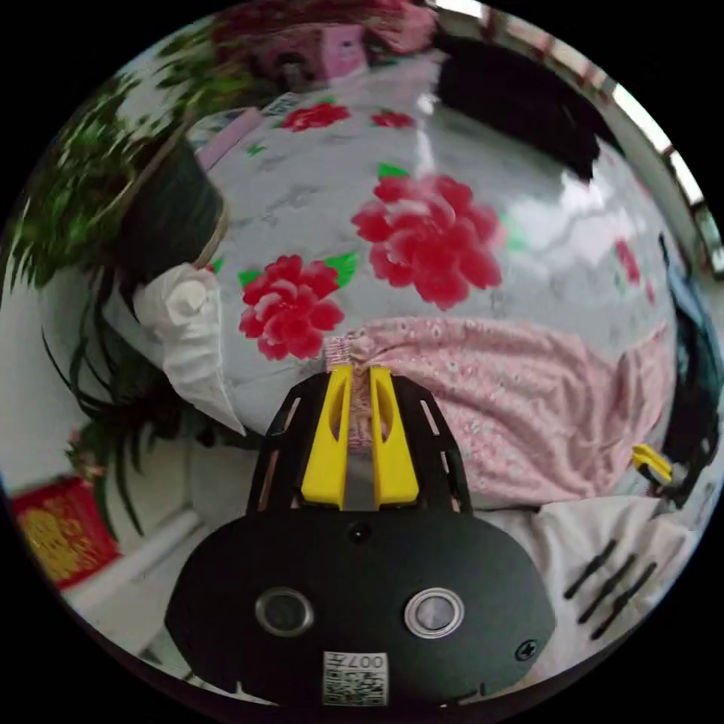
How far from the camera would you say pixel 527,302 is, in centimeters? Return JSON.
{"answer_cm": 23}

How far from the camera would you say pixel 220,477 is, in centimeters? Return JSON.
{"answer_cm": 111}

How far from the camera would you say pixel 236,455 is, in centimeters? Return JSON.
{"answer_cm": 110}

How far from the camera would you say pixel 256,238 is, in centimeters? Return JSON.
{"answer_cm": 24}

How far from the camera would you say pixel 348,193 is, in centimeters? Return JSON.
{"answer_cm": 23}

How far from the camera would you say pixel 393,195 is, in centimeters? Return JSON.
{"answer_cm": 23}

